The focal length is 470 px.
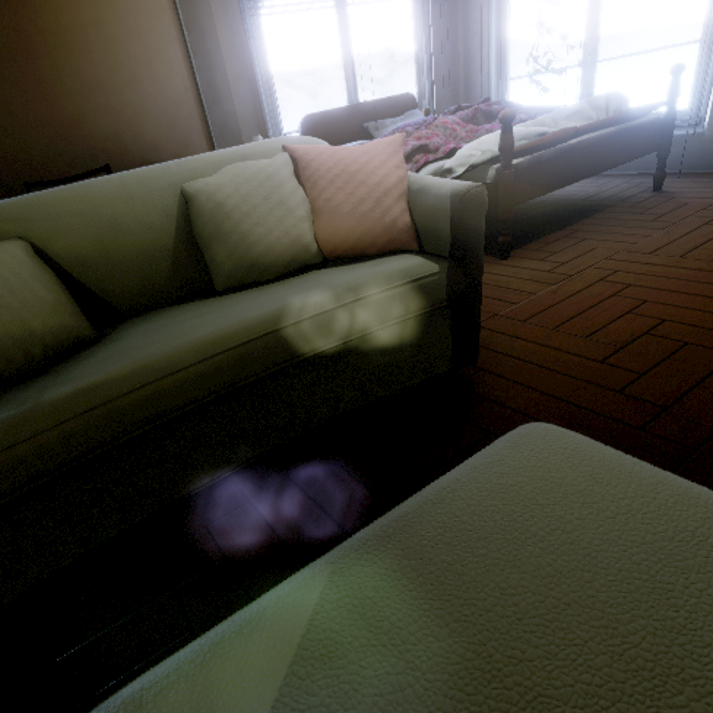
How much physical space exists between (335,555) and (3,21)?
4.08 metres

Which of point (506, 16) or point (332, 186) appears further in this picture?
point (506, 16)

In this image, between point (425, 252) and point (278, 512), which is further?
point (425, 252)

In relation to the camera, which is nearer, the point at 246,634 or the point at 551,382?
the point at 246,634

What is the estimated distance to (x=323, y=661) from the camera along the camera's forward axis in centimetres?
53

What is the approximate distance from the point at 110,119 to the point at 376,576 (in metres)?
4.03

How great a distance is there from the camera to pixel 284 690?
0.50 metres

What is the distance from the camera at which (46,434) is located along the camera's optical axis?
0.98m

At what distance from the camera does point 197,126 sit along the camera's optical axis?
3.92 m

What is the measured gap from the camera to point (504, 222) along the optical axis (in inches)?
111

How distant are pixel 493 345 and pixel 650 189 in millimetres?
2719

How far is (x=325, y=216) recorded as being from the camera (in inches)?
64.4

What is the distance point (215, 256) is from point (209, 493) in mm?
769

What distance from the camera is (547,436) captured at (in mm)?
846

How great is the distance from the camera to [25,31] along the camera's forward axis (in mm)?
3122

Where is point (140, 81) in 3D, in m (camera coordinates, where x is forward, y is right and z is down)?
(3.59, -1.63, -2.05)

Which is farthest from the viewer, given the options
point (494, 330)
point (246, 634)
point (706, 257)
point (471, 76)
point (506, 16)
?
point (471, 76)

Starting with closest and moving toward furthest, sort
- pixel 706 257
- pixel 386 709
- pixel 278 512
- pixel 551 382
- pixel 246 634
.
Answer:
pixel 386 709 → pixel 246 634 → pixel 278 512 → pixel 551 382 → pixel 706 257

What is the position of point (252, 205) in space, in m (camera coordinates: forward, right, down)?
(1.55, -0.35, -0.49)

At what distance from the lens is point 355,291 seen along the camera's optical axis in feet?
4.64

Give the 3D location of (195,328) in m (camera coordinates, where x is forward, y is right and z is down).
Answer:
(1.32, -0.47, -0.08)

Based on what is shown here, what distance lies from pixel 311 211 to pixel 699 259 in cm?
198

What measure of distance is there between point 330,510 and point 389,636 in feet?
2.41
